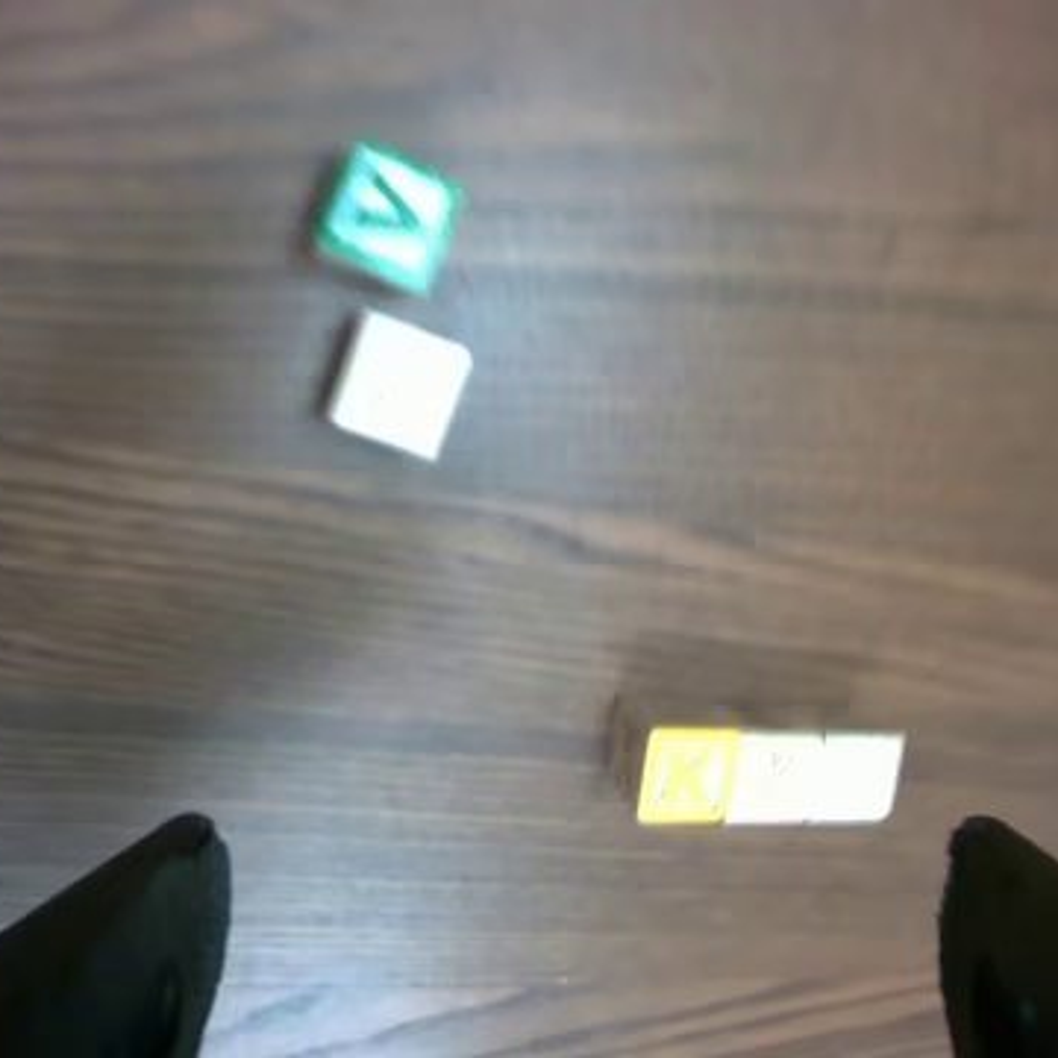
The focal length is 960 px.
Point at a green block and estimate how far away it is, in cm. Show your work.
Pixel: (395, 204)
Endpoints: (332, 194), (449, 241)
Apparent size = sqrt((449 - 332)^2 + (241 - 194)^2) = 126 px
Physical size: about 3.1 cm
Depth = focal length * physical size / apparent size = 960 * 3.1 / 126 = 23.6 cm
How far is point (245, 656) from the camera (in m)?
0.277
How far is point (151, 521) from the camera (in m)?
0.264
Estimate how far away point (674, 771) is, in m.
0.290
